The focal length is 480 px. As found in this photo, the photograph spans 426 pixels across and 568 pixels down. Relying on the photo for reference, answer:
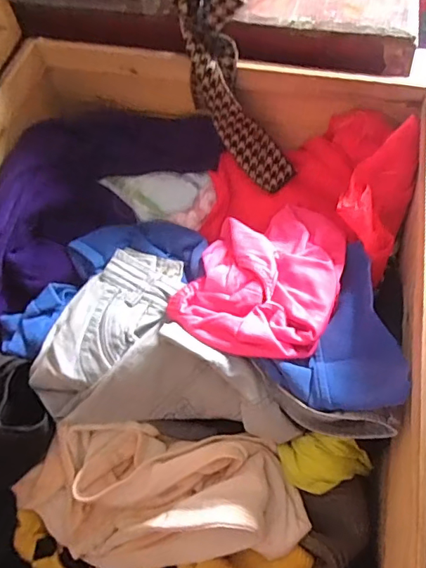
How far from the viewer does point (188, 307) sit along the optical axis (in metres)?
0.456

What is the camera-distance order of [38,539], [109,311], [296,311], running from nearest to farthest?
[296,311] < [109,311] < [38,539]

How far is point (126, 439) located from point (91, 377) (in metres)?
0.087

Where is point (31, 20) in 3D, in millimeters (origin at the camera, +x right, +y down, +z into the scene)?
(-200, -296, 562)

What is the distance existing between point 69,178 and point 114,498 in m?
0.331

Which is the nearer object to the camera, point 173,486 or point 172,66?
point 173,486

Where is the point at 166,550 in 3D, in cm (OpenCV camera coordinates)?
(-4.3, 25.4, 46.7)

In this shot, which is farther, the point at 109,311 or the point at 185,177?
the point at 185,177

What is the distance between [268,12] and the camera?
50.0 cm

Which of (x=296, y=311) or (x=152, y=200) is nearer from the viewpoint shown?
(x=296, y=311)

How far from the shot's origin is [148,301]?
48.9 cm

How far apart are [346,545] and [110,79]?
1.729 ft

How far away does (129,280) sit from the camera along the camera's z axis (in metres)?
0.502

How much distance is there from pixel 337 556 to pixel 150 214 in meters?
0.389

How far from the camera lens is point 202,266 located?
49.5 cm

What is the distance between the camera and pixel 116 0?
537 millimetres

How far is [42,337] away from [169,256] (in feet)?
0.500

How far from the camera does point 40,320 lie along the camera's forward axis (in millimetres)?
509

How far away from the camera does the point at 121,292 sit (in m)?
0.498

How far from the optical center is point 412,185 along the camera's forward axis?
48.2 centimetres

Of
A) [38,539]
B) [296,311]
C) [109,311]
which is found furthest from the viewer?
[38,539]

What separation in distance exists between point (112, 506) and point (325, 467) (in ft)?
0.705

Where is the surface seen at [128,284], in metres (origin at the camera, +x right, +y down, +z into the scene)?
(-0.083, 0.000, 0.500)
